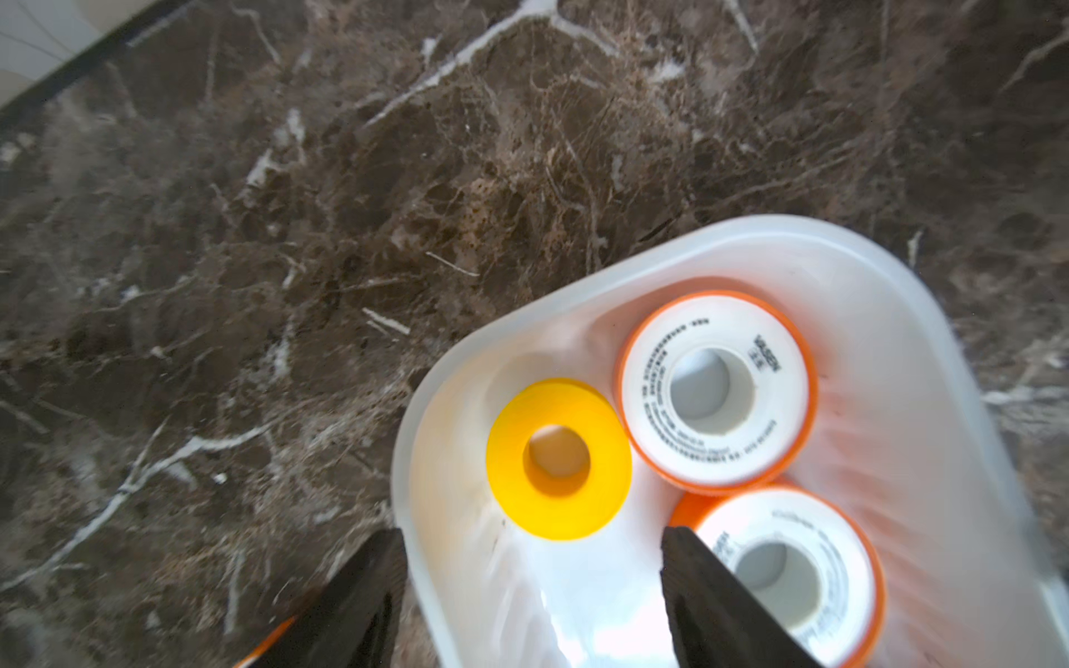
Input: Is more or less of the white storage box at column 903, row 457 found on the photo's right half than on its left half?
(A) more
(B) less
Output: A
Input: Should a centred tool travel away from or towards the left side of the frame to grab the white storage box at column 903, row 457?
(A) away from
(B) towards
Output: A
